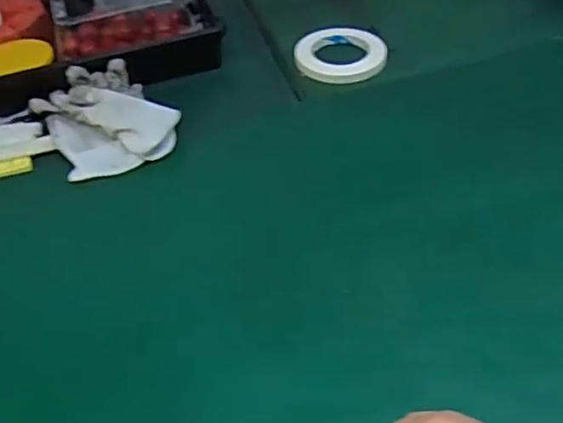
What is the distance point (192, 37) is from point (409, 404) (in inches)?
21.42

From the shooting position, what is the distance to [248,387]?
52.6 centimetres

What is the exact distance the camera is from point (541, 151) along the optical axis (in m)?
0.557

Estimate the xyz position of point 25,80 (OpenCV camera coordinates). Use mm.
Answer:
(-324, -166, 780)

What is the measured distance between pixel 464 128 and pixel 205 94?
350 mm

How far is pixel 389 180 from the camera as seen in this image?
0.590 m

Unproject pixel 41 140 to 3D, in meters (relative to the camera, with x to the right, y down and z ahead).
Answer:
(-0.284, -0.084, 0.730)

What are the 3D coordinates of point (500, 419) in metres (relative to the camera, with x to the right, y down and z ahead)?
(0.166, 0.157, 0.465)

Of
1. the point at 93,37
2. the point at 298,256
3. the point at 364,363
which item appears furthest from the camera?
the point at 93,37

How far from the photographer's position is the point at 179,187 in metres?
0.652

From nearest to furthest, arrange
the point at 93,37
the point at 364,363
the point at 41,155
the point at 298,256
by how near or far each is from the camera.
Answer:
the point at 364,363, the point at 298,256, the point at 41,155, the point at 93,37

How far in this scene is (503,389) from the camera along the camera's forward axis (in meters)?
0.479

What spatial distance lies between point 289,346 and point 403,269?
0.123m

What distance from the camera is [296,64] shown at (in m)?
0.820

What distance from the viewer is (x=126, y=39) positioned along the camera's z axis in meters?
0.814

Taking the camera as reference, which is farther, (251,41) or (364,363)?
(251,41)

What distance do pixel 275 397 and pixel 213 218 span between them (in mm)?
186

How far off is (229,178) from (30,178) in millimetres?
242

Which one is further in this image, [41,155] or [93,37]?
[93,37]

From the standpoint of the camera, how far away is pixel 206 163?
0.674 meters

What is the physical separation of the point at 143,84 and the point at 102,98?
0.283ft

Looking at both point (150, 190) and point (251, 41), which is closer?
point (150, 190)

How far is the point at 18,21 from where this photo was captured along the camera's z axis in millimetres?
855
